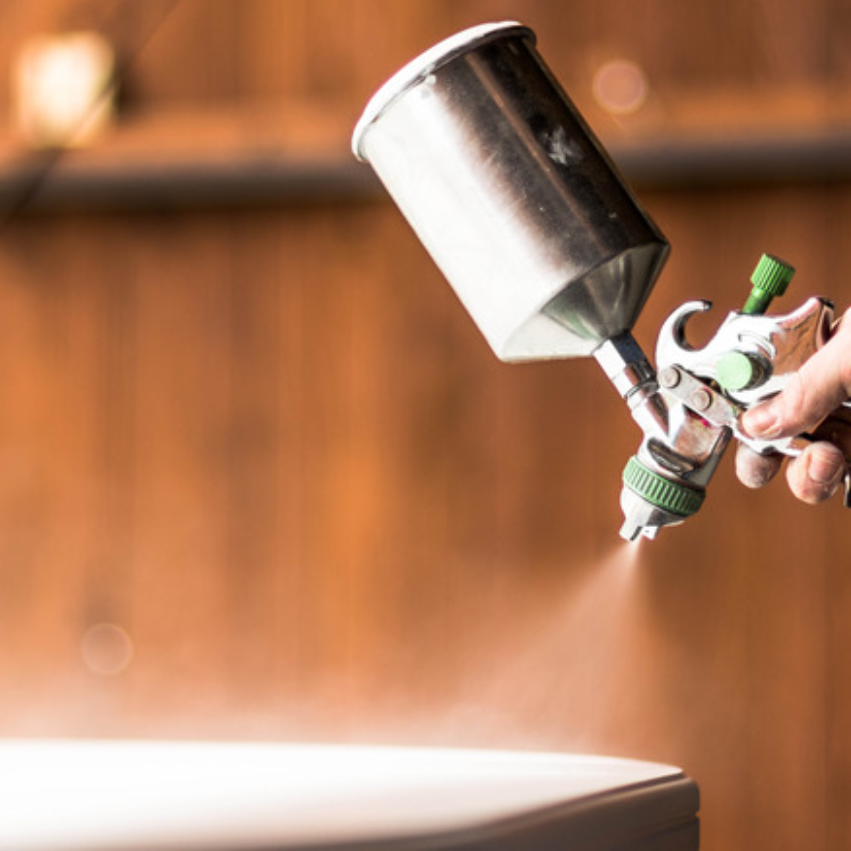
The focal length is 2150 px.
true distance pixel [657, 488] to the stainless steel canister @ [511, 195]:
0.155 m
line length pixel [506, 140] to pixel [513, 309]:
0.079 m
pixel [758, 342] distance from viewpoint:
1.017 m
